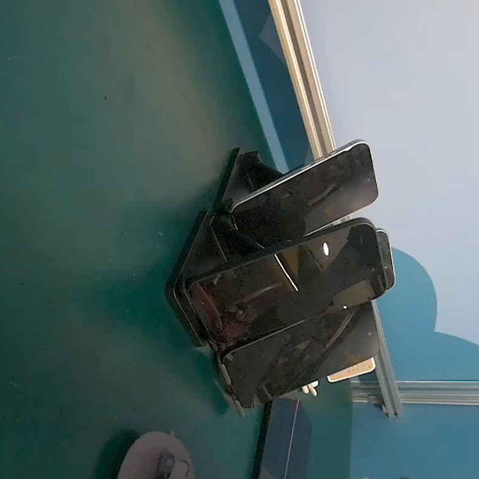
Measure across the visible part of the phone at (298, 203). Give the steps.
Physical span: about 13.7 cm
Opposite edges: (241, 231), (373, 167)
Apparent span = sqrt((373 - 241)^2 + (231 - 167)^2) = 147 px
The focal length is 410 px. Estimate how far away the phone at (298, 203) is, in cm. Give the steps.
Depth = focal length * physical span / apparent span = 410 * 13.7 / 147 = 38.2 cm
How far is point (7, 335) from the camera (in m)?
0.205
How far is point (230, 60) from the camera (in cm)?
51.7
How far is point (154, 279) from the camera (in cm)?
31.7
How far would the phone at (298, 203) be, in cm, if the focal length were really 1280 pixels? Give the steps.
Depth = focal length * physical span / apparent span = 1280 * 13.7 / 147 = 119.3 cm
